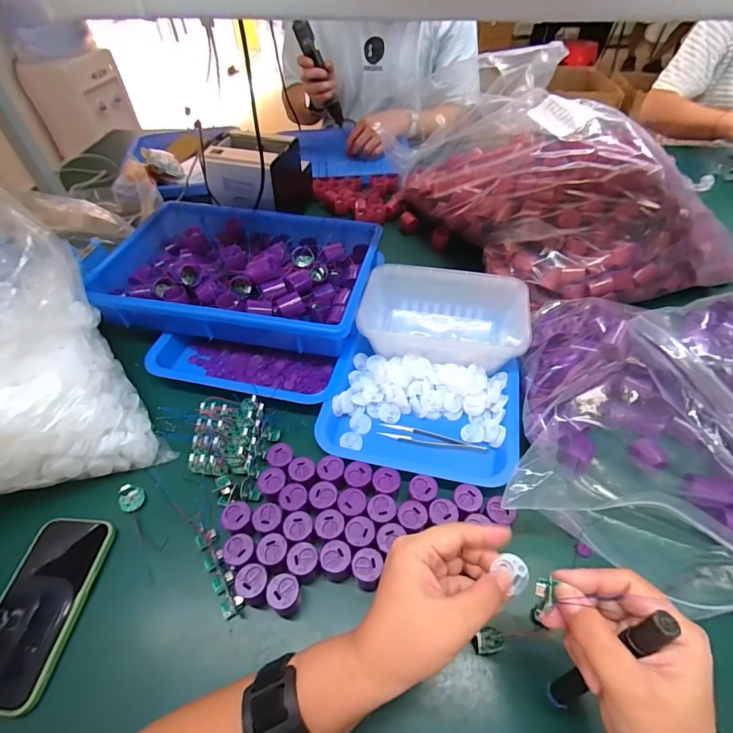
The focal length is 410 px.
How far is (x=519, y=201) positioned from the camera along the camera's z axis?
595mm

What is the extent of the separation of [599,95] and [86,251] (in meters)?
2.72

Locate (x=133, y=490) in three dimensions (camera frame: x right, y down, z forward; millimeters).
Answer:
(-251, 134, 439)

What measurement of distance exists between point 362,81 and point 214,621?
3.849 feet

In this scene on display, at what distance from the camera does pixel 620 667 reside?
22.3 cm

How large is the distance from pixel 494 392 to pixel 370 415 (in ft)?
0.50

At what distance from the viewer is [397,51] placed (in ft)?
3.20

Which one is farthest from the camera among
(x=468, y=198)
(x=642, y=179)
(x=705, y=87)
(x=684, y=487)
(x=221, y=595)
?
(x=705, y=87)

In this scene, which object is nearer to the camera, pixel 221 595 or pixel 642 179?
pixel 221 595

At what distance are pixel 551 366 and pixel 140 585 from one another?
1.596 ft

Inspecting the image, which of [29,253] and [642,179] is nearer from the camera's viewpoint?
[29,253]

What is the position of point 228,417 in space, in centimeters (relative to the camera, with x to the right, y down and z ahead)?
(-16.7, 6.2, 49.4)

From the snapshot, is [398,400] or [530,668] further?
[398,400]

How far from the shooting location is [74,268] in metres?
0.51

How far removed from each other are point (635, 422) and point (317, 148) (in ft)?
3.31

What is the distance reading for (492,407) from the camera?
1.596 feet

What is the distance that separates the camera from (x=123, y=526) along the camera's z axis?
0.42 m

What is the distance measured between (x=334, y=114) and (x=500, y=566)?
102.5 centimetres

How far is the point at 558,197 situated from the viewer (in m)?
0.57

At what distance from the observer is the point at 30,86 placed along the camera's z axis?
1759mm

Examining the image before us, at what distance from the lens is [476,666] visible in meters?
0.34

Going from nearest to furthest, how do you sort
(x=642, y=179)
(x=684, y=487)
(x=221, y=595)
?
(x=221, y=595), (x=684, y=487), (x=642, y=179)

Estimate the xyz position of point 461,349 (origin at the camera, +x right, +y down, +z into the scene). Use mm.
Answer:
(127, -23, 546)
